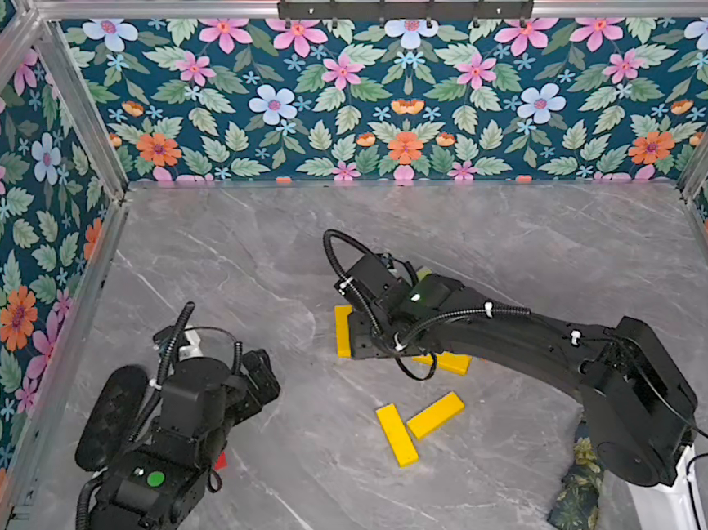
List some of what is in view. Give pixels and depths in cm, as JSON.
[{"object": "camouflage cloth pouch", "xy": [574, 509], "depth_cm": 80.5}]
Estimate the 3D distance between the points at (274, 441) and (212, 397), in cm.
32.6
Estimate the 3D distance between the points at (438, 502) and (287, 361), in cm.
32.1
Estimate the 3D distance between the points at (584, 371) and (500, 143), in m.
0.738
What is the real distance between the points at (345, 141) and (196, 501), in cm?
75.4
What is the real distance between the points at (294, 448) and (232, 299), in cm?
29.4
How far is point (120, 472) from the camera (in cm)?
57.0
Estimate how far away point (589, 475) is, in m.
0.827
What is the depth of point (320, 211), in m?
1.189
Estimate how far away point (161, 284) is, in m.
1.080
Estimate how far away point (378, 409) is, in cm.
91.7
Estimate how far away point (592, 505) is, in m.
0.812
